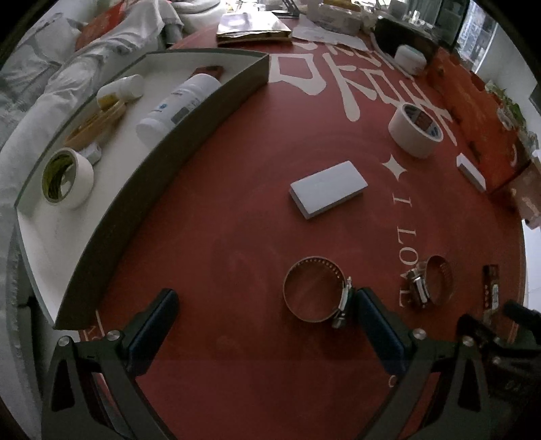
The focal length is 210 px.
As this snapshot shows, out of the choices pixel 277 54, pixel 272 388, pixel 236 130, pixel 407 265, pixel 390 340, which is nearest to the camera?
pixel 390 340

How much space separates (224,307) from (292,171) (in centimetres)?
9.9

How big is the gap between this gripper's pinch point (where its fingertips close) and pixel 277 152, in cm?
9.5

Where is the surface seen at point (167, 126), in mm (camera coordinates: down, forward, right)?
(-68, 112, -64)

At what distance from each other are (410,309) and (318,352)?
69 millimetres

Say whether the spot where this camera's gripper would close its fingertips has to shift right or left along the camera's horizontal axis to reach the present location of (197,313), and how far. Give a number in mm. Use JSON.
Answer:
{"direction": "left", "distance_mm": 39}

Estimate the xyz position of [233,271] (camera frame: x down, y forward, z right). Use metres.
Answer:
(0.023, 0.117, -0.019)

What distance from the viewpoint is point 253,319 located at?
0.11m

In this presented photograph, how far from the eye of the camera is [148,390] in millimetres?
89

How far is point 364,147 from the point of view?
15.1 centimetres

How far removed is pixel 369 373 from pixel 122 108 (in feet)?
1.02

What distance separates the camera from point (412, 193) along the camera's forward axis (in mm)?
136

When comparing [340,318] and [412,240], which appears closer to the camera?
[340,318]

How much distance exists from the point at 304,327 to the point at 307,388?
3.9 centimetres

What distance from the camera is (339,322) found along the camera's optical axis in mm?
98

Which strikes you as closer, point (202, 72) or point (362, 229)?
point (362, 229)

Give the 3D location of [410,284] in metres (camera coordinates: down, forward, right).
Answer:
(0.034, 0.106, 0.093)

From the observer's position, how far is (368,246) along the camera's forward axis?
12.2 centimetres

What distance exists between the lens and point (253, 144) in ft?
0.49

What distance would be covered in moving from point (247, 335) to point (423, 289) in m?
0.11

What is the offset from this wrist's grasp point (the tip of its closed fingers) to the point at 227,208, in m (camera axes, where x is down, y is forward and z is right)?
(-0.049, 0.000, -0.024)

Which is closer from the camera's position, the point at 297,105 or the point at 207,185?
the point at 207,185

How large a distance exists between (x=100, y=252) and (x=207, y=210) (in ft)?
0.25

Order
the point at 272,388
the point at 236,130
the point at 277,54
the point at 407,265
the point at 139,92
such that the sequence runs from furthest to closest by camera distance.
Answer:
the point at 277,54 → the point at 139,92 → the point at 236,130 → the point at 407,265 → the point at 272,388

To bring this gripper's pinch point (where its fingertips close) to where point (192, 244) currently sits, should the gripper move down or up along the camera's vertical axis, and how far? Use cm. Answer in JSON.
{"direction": "up", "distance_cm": 2.7}

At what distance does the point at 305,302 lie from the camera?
0.11m

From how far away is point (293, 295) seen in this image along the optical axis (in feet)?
0.37
